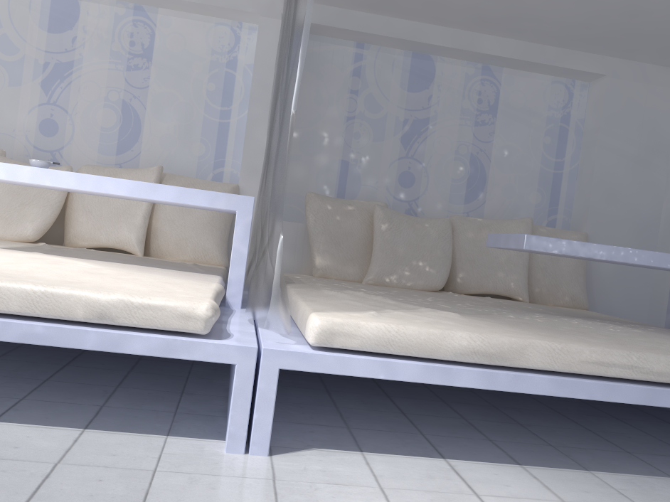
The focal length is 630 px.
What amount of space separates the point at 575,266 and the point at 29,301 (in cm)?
320

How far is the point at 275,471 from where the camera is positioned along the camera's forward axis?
64.1 inches

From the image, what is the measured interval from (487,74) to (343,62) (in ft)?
3.12

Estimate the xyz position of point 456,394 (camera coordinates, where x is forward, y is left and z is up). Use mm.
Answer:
(2862, -549, -649)

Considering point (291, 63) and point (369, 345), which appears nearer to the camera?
point (369, 345)

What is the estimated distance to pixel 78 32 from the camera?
3.73 meters

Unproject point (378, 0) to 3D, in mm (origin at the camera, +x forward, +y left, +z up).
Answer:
(3572, -243, 1415)

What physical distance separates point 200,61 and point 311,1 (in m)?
2.30

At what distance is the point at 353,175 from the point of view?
13.1ft

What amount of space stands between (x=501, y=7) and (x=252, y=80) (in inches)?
56.8

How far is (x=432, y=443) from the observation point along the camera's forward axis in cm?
206

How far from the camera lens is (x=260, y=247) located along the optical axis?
2.22m

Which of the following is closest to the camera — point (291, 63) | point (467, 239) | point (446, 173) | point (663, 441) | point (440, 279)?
point (291, 63)

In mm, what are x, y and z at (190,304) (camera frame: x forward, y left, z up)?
(1712, 395, -146)

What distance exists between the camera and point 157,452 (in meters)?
1.65

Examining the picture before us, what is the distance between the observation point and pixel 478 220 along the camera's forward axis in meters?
3.90

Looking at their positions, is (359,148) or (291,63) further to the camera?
(359,148)

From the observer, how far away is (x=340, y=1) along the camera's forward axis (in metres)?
3.66

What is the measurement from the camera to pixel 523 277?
372 centimetres

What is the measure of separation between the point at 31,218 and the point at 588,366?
277 centimetres

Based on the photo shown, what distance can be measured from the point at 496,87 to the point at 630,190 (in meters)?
1.08

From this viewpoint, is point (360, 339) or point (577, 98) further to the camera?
point (577, 98)

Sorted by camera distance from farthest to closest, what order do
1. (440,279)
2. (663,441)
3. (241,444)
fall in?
1. (440,279)
2. (663,441)
3. (241,444)
